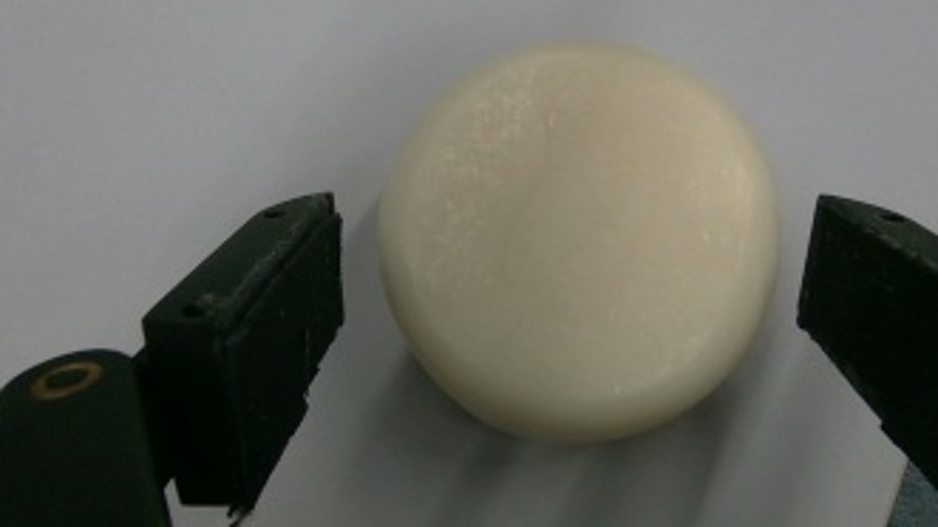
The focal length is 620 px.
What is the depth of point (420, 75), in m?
0.148
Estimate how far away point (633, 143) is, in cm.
9.9
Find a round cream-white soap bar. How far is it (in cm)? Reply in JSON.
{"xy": [579, 202], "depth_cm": 9.6}
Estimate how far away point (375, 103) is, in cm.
14.6
